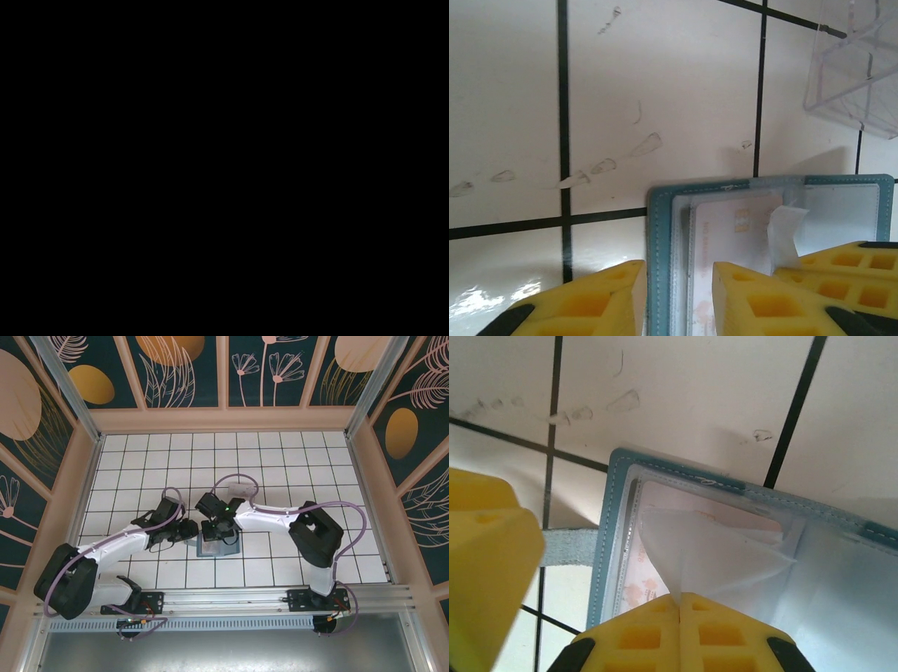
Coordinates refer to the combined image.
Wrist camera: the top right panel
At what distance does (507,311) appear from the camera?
6.1cm

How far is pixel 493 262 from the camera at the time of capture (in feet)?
0.34

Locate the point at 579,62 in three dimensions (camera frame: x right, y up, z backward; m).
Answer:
(-0.035, 0.040, -0.111)

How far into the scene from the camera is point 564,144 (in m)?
0.11

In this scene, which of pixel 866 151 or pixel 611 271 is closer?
pixel 611 271

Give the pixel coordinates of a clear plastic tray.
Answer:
(866, 73)

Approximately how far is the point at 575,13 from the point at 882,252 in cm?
15.1

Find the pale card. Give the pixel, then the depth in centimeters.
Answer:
(729, 230), 15.1 centimeters

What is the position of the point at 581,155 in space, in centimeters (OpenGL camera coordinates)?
(-3.6, 0.5, -11.5)

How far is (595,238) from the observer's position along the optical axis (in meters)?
0.12

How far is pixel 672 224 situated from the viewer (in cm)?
13.4

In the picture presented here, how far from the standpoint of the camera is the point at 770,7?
0.15 meters

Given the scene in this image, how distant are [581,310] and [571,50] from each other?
0.09 m

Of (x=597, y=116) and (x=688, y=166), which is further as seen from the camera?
(x=688, y=166)

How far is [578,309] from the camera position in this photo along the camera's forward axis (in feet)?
0.24

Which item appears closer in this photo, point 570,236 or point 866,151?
point 570,236

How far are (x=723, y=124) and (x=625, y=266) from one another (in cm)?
8.9

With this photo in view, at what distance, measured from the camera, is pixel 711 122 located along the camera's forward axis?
14.4 centimetres

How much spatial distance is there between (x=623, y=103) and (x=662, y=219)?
54 millimetres
